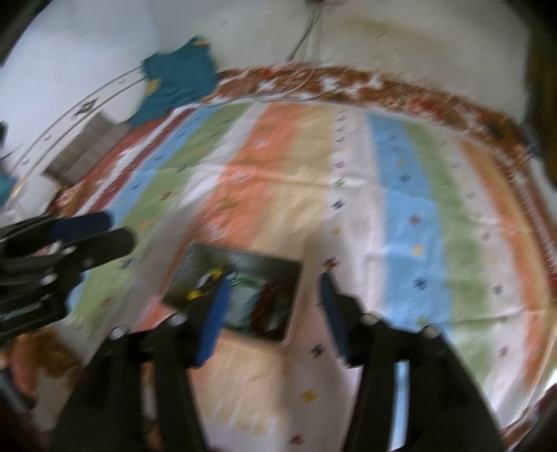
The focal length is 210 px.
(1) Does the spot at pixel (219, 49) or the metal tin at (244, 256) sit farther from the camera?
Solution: The spot at pixel (219, 49)
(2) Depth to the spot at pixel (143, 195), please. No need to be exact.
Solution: Roughly 40 cm
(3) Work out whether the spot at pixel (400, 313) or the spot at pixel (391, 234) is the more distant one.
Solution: The spot at pixel (391, 234)
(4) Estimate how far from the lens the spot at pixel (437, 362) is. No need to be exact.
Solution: Roughly 5 cm
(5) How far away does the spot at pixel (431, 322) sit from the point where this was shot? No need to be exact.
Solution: Roughly 21 cm
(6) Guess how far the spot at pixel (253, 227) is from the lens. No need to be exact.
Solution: Roughly 33 cm
